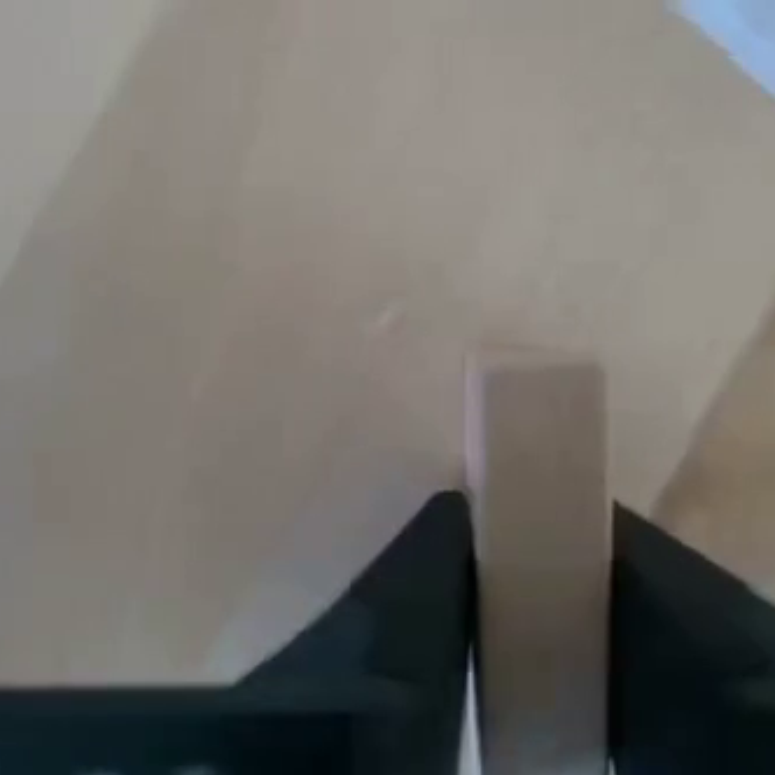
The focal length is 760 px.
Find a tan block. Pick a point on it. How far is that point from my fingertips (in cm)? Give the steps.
Where the fingertips would meet: pixel (517, 548), depth ≈ 10.9 cm
Tan block: pixel (538, 549), depth ≈ 8.2 cm
Forward = object depth - fingertip depth = 8.2 - 10.9 = -2.7 cm
Right of the fingertips ≈ 0.0 cm
Down from the fingertips ≈ -0.4 cm
Straight-line distance = √(forward² + right² + down²) = √((-2.7)² + 0.0² + (-0.4)²) = 2.7 cm
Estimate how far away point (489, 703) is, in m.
0.08
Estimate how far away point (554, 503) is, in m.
0.08
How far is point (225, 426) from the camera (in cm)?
9.9
